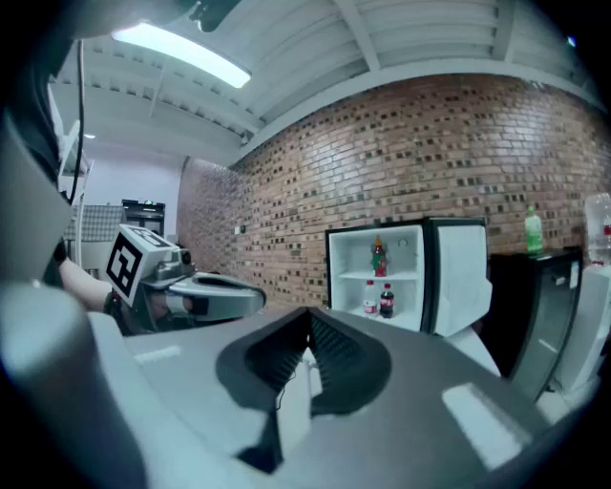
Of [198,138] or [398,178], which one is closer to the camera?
[398,178]

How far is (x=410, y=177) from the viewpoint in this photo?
75.4cm

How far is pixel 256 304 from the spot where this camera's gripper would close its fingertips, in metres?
0.07

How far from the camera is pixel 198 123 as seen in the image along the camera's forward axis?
1.43 metres

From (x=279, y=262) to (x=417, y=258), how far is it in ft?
3.79

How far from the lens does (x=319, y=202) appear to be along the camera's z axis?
113.4cm

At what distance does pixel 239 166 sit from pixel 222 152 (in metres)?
0.34

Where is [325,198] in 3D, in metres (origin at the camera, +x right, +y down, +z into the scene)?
(0.138, -0.329, 1.103)

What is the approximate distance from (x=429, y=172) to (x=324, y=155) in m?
0.80

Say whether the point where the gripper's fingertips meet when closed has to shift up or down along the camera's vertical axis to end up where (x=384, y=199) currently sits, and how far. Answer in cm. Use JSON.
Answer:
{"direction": "up", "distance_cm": 31.8}

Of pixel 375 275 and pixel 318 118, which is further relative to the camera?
pixel 318 118

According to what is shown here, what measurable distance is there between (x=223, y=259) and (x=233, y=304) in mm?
2363

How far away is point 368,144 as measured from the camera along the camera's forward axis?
35.34 inches

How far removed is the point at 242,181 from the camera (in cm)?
184.1

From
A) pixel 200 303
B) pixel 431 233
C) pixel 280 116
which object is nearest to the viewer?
pixel 200 303

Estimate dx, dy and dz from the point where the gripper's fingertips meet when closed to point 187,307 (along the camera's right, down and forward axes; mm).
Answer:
(-115, 16, 8)

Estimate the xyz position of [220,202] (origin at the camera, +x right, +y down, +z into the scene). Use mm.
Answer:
(-1533, -649, 2264)

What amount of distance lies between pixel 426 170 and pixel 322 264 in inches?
38.39

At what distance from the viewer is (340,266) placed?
2.326ft

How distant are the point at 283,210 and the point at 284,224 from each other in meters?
0.14

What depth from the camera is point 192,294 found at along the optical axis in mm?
116

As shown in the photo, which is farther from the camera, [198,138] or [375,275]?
[198,138]

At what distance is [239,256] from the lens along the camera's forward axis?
1.83 metres

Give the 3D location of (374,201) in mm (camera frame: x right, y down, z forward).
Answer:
(446, -252, 891)

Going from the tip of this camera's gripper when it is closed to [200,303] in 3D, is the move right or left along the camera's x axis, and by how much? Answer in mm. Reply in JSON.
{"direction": "left", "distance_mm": 102}

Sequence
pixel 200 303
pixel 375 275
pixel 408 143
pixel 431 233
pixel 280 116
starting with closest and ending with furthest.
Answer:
1. pixel 200 303
2. pixel 431 233
3. pixel 375 275
4. pixel 408 143
5. pixel 280 116

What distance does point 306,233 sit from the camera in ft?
3.94
